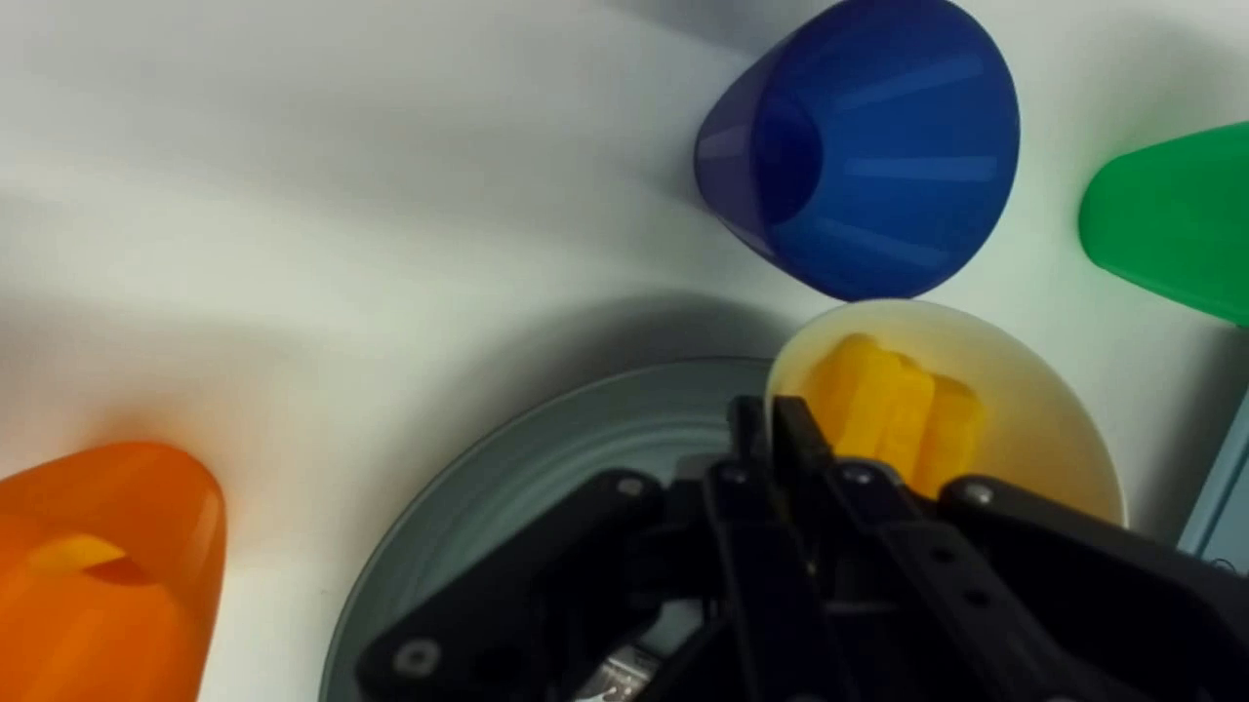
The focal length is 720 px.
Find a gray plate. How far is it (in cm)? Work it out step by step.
Location: (428, 556)
Edge pixels: (336, 627), (728, 360)
Apparent size = sqrt((728 - 336)**2 + (627 - 360)**2) = 474 px
True size ~ 14.9 cm
Depth = focal length * true size / apparent size = 720 * 14.9 / 474 = 22.6 cm
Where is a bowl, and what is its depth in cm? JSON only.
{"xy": [1054, 420], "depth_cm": 17.8}
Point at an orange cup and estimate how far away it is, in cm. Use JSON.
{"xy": [145, 608], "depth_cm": 21.9}
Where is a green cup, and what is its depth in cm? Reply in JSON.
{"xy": [1176, 225], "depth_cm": 25.1}
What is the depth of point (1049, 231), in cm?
29.8
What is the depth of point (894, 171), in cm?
21.6
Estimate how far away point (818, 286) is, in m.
0.197
